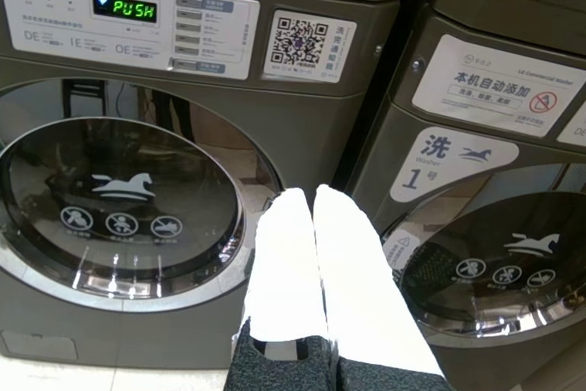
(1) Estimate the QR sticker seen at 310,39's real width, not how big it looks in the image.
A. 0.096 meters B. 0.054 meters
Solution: A
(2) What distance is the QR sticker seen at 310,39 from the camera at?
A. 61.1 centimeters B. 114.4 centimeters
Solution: A
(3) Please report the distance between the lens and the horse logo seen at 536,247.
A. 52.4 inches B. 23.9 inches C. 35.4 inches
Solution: C
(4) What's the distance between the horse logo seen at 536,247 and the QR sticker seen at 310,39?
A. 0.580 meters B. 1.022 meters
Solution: A
